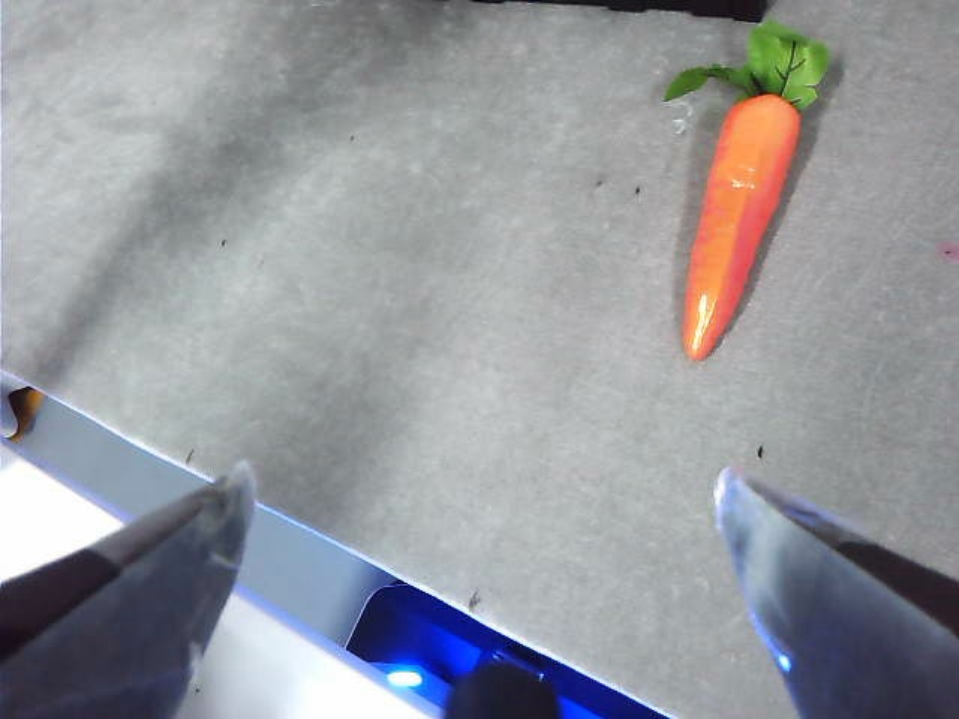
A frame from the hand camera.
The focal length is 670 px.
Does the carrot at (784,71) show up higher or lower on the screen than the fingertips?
higher

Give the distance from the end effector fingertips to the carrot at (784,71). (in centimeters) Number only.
32.5

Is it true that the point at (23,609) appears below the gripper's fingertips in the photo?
yes

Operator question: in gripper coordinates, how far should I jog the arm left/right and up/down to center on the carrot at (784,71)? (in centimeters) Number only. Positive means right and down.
15.5, -8.4

